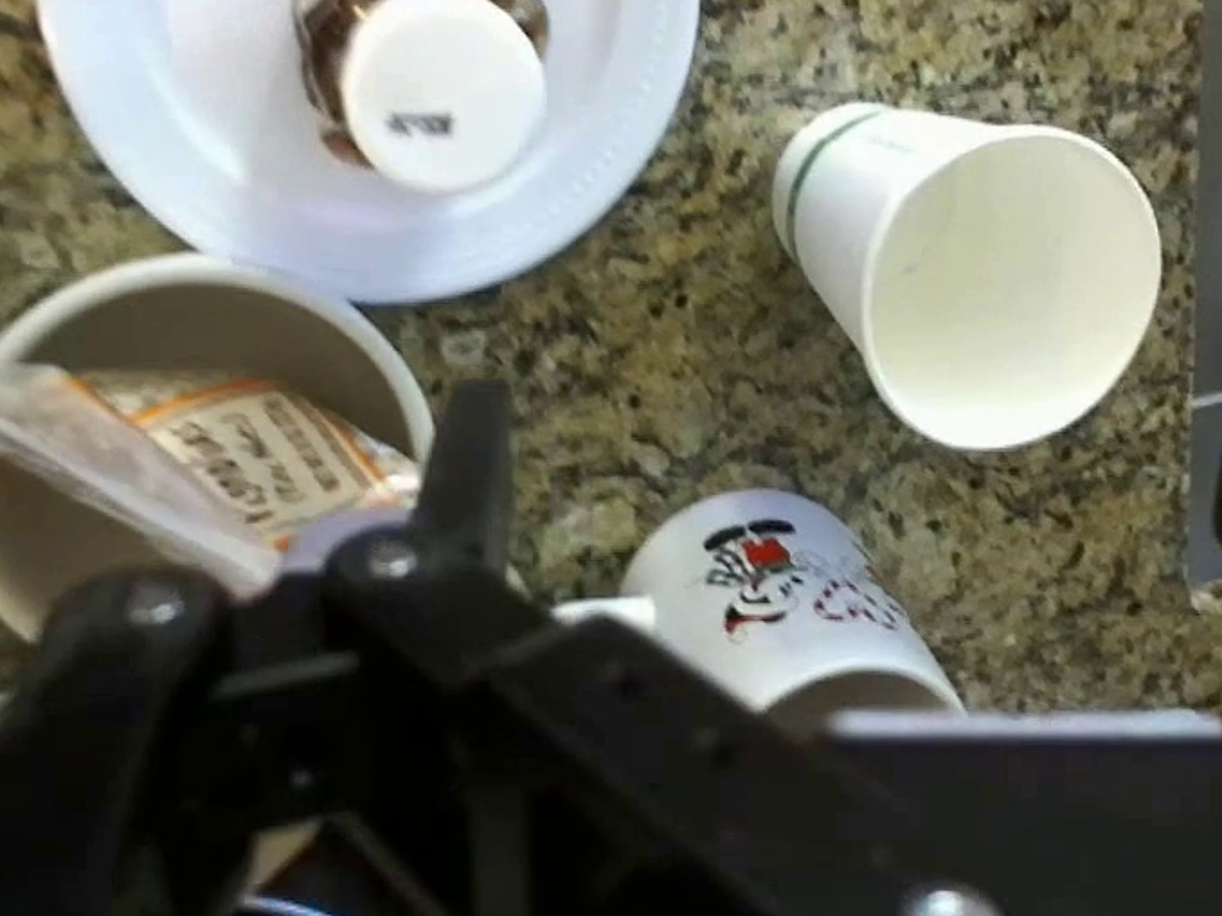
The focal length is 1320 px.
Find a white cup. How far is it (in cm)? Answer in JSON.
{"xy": [969, 227], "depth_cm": 35.7}
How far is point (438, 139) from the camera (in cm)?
25.9
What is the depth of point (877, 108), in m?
0.424
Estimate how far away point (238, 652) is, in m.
0.110
